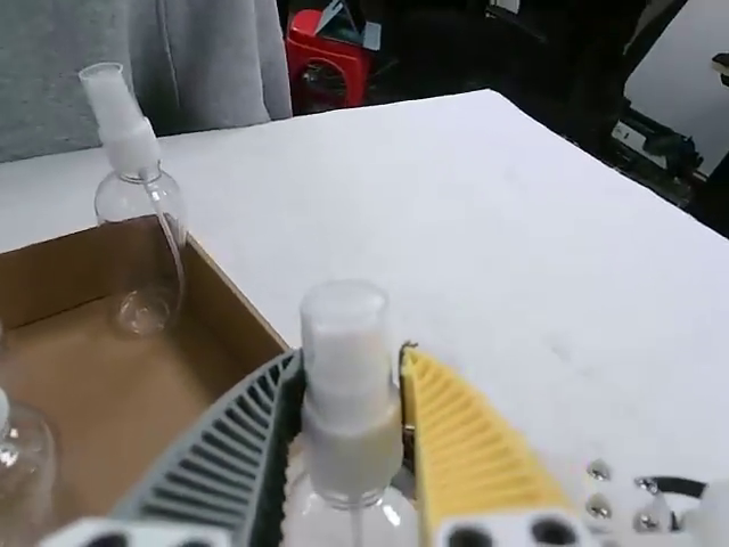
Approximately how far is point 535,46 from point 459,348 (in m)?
1.275

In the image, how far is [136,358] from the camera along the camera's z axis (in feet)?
1.024

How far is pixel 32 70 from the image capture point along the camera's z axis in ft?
1.269

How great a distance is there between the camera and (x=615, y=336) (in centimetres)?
41.3

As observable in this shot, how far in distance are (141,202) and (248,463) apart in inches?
8.37

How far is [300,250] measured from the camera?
429 millimetres

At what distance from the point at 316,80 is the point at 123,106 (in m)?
1.615

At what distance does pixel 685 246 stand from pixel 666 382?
232 millimetres

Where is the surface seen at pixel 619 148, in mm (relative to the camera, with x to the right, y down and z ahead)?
(898, -449, 1833)

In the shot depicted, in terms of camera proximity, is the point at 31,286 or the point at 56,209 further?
the point at 56,209

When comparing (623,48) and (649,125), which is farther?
(649,125)

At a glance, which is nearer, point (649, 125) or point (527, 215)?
point (527, 215)

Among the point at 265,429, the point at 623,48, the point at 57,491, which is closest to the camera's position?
the point at 265,429

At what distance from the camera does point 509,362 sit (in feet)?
1.220

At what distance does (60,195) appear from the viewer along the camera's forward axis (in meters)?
0.424

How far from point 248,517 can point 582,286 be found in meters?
0.438

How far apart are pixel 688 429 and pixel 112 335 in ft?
1.264

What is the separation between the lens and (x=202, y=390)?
300 mm

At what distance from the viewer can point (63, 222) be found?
39.9 centimetres

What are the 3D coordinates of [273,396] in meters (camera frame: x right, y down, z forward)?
(-0.019, 0.026, 0.109)

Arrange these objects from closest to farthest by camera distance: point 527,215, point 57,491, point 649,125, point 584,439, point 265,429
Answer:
point 265,429
point 57,491
point 584,439
point 527,215
point 649,125

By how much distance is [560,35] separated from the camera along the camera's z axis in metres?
1.351

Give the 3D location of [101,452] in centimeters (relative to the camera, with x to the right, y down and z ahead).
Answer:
(-13.5, 9.1, 26.4)
